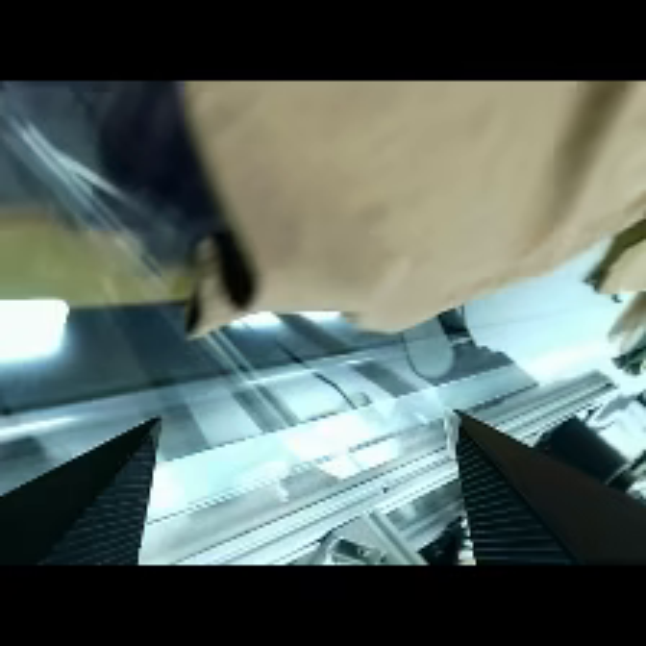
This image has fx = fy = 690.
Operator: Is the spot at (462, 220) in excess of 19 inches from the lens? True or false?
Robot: False.
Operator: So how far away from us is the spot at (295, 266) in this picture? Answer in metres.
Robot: 0.277 metres.
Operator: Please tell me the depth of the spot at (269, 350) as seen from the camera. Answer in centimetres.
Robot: 30.8 centimetres.
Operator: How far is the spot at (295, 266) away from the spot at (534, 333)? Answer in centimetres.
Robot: 32.2 centimetres.
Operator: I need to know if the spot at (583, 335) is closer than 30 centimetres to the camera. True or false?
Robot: False.
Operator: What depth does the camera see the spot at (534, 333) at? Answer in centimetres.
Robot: 54.0 centimetres.
